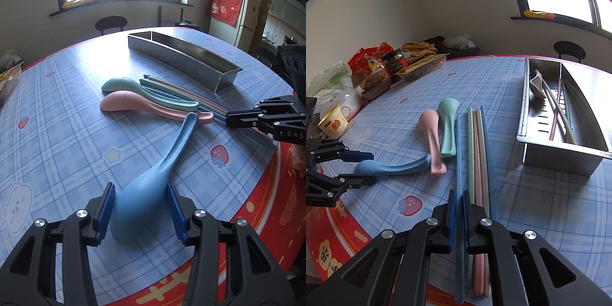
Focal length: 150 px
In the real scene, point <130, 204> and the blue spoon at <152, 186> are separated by 2.2 centimetres, point to point.
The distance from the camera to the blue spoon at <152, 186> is 10.8 centimetres.
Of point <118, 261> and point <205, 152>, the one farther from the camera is point <205, 152>.
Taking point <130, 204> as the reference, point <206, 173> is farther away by 4.1 centimetres.
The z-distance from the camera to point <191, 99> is 19.2 centimetres.
